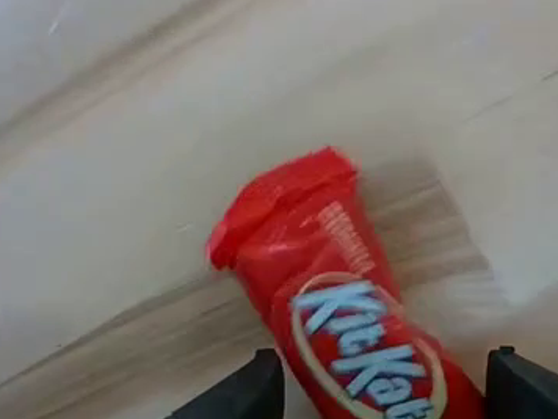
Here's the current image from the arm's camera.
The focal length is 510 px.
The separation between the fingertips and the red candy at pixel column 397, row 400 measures 1.2 cm.
